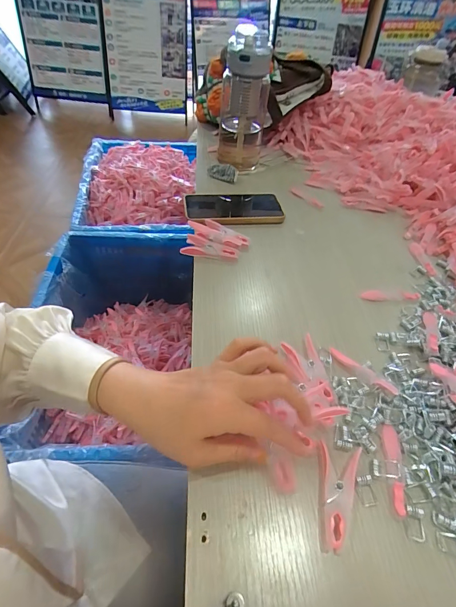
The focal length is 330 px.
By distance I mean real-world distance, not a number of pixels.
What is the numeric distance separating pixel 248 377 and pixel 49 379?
0.579ft

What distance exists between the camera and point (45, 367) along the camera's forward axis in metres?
0.30

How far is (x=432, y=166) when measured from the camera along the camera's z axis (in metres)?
0.59

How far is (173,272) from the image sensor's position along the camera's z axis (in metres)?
1.08

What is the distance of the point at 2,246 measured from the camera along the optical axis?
4.642ft

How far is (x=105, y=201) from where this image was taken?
3.746 feet

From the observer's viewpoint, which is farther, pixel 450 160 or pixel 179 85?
pixel 179 85

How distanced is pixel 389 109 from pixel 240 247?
557 millimetres

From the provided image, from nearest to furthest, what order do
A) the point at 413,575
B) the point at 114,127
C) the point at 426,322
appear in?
the point at 413,575
the point at 426,322
the point at 114,127

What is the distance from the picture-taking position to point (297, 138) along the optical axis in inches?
28.66

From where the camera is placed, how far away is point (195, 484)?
10.65 inches

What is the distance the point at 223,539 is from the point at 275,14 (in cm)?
273.6

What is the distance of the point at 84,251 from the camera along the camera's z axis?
1009 mm

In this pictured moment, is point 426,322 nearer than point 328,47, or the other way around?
point 426,322

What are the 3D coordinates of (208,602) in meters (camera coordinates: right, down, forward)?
(-0.013, 0.203, 0.226)

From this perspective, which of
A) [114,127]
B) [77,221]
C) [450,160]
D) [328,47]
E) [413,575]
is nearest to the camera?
[413,575]

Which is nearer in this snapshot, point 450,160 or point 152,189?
point 450,160

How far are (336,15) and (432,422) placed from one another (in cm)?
276.3

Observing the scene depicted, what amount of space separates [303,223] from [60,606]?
1.780 ft

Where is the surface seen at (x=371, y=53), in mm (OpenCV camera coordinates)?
(900, -1565, 2086)

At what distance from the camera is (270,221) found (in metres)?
0.53

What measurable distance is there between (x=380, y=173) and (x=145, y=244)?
0.67 meters

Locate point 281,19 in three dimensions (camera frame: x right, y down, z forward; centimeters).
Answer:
(34.8, -185.6, 217.1)
